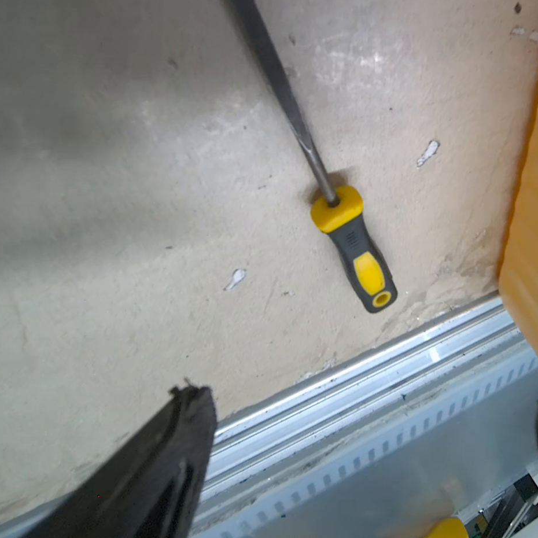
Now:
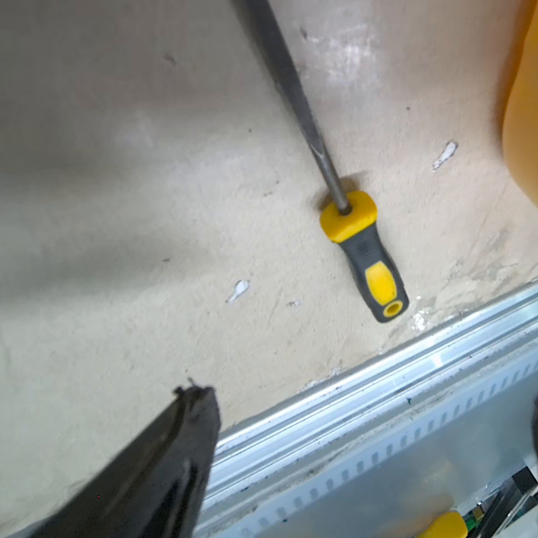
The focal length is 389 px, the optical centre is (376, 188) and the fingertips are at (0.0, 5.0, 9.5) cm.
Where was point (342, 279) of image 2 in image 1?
[333, 271]
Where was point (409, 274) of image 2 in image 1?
[398, 268]
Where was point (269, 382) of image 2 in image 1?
[265, 372]
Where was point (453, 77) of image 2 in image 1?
[433, 80]
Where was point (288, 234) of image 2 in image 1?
[281, 226]
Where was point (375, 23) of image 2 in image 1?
[357, 31]
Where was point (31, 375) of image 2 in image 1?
[44, 354]
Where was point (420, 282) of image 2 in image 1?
[409, 276]
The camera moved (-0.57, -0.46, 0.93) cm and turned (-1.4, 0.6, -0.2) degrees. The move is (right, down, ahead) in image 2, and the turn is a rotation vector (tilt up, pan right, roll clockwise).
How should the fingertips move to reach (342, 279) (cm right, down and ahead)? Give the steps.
In image 1: (333, 271)
Lens distortion: small
Corrected for the turn = (333, 271) rotated by (1.4, -0.6, 0.2) degrees = (329, 261)
Shift in y = 261 - 279 = -18 px
Pixels from centre = 261 - 188 = 73 px
Depth = (focal length * move down - pixels from centre * move ahead) / shift = (389 * (-0.46) - 73 * 0.93) / (-18) = (-178.94 - 67.89) / (-18) = -246.83 / (-18) = 13.7 cm
Right of the camera ≈ -1.2 cm
Down from the camera ≈ 3.0 cm
Offset = (right, down, depth) - fingertips = (-1.2, 3.0, 13.7) - (0.0, 5.0, 9.5) = (-1.2, -2.0, 4.2) cm
Is that point where the fingertips would close? no
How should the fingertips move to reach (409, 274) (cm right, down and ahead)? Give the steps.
In image 1: (398, 268)
Lens distortion: small
Corrected for the turn = (398, 268) rotated by (1.4, -0.6, 0.2) degrees = (394, 258)
Shift in y = 258 - 274 = -16 px
Pixels from centre = 258 - 188 = 70 px
Depth = (focal length * move down - pixels from centre * move ahead) / shift = (389 * (-0.46) - 70 * 0.93) / (-16) = (-178.94 - 65.1) / (-16) = -244.04 / (-16) = 15.3 cm
Right of the camera ≈ 1.3 cm
Down from the camera ≈ 3.2 cm
Offset = (right, down, depth) - fingertips = (1.3, 3.2, 15.3) - (0.0, 5.0, 9.5) = (1.3, -1.8, 5.8) cm
Is that point where the fingertips would close? no
